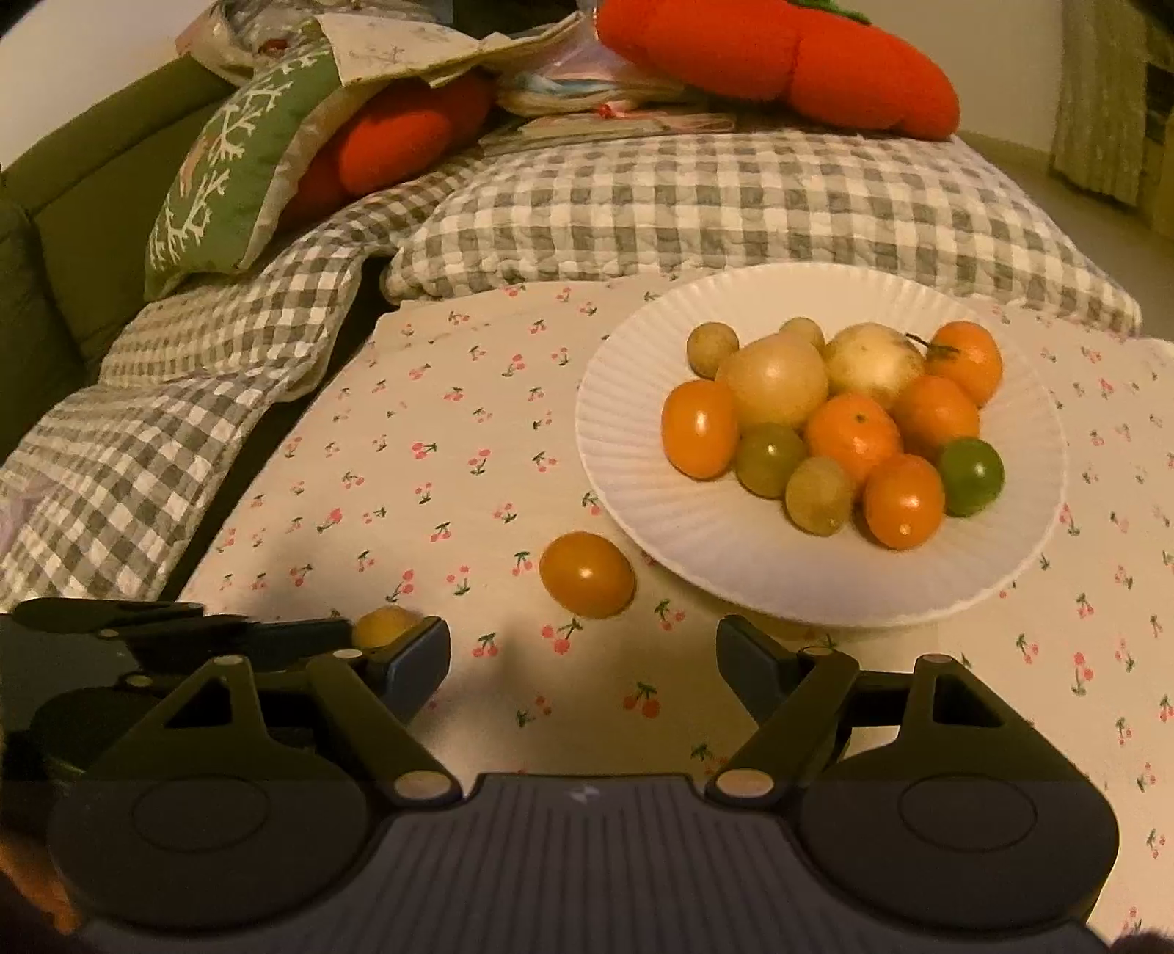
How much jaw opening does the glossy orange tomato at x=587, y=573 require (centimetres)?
3.7 centimetres

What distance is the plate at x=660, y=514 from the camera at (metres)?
0.189 metres

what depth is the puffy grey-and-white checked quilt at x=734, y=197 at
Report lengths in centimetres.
31.7 centimetres

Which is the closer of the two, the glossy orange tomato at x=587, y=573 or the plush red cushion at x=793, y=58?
the glossy orange tomato

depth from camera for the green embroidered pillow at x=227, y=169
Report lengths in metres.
0.354 metres

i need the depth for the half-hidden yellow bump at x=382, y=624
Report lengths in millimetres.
186 millimetres

